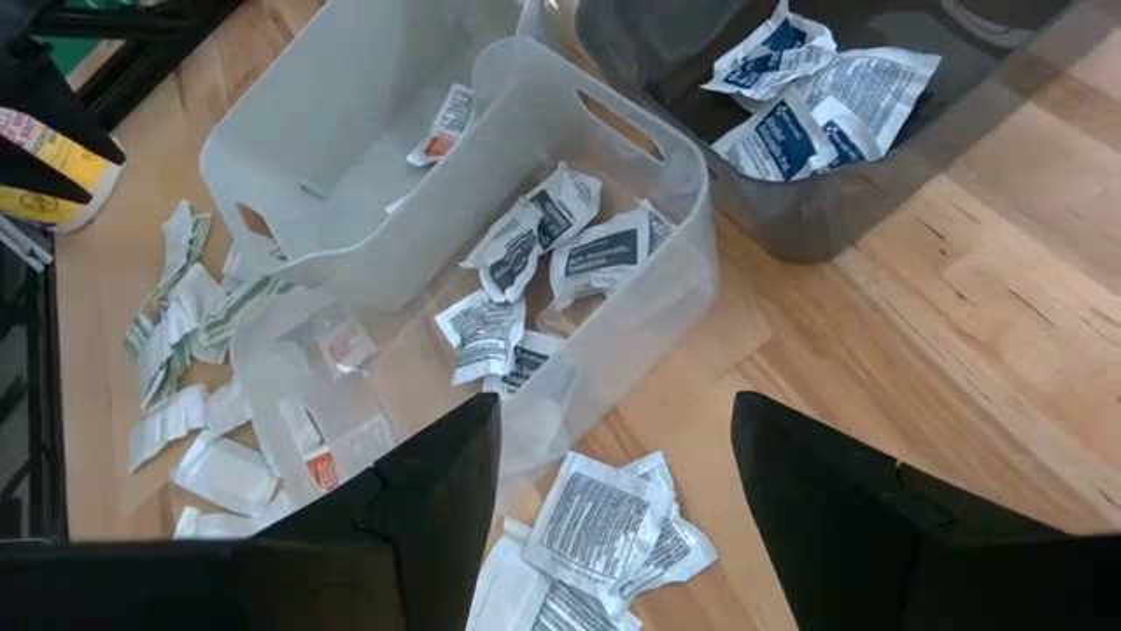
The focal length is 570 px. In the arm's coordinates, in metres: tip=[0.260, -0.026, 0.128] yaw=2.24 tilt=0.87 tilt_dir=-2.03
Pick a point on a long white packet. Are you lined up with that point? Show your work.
Long white packet: at (592, 537)
Spot straight below the gripper: (757, 490)
Gap right in the image ~ -0.066 m
Gap up in the image ~ -0.016 m
Image right, in the arm's axes = (cos(yaw), sin(yaw)) = (cos(2.24), sin(2.24)) = (-0.620, 0.784)
Image up, in the arm's axes = (-sin(yaw), cos(yaw)) = (-0.784, -0.620)
Move = gap right * image right + gap up * image up = -0.066 * (-0.620, 0.784) + (-0.016) * (-0.784, -0.620) = (0.053, -0.042) m
Target = tip + move = (0.260, -0.026) + (0.053, -0.042) = (0.313, -0.068) m
Distance to move = sqrt(0.053**2 + (-0.042)**2) = 0.068 m
Lined up (within 0.02 m)? 0.068 >= 0.02, so no
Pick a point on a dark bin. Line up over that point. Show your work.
Dark bin: at (655, 41)
Spot straight below the gripper: (757, 490)
Gap right in the image ~ -0.018 m
Gap up in the image ~ 0.216 m
Image right, in the arm's axes = (cos(yaw), sin(yaw)) = (cos(2.24), sin(2.24)) = (-0.620, 0.784)
Image up, in the arm's axes = (-sin(yaw), cos(yaw)) = (-0.784, -0.620)
Move = gap right * image right + gap up * image up = -0.018 * (-0.620, 0.784) + 0.216 * (-0.784, -0.620) = (-0.158, -0.148) m
Target = tip + move = (0.260, -0.026) + (-0.158, -0.148) = (0.102, -0.174) m
Distance to move = sqrt((-0.158)**2 + (-0.148)**2) = 0.216 m
Lined up before the move (within 0.02 m)? 0.216 >= 0.02, so no
